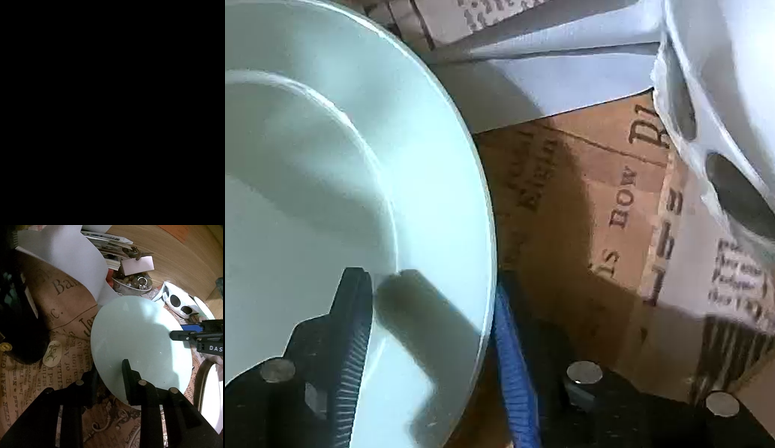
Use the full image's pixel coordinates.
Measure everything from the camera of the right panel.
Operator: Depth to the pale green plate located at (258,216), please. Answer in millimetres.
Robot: 127
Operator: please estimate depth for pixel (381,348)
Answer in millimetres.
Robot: 121
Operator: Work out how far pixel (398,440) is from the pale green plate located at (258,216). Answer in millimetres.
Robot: 78
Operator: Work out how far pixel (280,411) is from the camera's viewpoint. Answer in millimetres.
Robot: 64
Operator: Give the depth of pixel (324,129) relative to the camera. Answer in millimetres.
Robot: 131
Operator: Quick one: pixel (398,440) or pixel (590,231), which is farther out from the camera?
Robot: pixel (590,231)
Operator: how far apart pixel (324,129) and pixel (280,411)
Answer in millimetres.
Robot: 92
